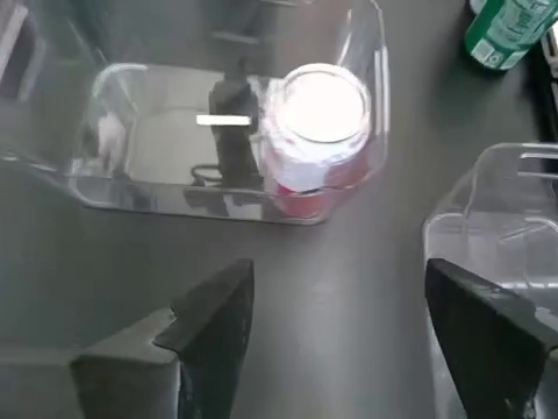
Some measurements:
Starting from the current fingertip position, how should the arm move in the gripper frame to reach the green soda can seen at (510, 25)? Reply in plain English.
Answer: The fingertips need to go 18.5 centimetres to the right, 9.6 centimetres up and 29.5 centimetres forward.
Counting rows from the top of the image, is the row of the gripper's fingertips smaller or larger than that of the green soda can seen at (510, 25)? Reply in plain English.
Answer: The row number is larger for the gripper's fingertips.
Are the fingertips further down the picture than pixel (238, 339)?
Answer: No.
